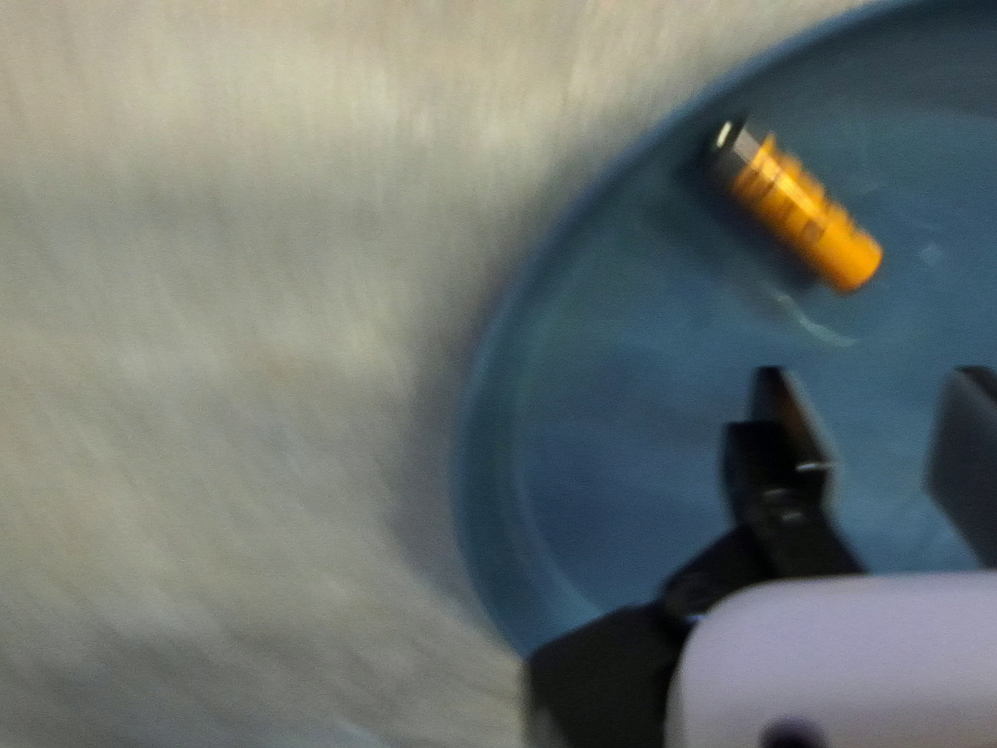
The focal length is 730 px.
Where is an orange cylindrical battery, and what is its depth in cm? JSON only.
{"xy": [780, 193], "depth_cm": 15.6}
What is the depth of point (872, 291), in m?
0.18
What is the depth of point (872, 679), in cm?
7.0
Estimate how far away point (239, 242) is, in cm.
17.3
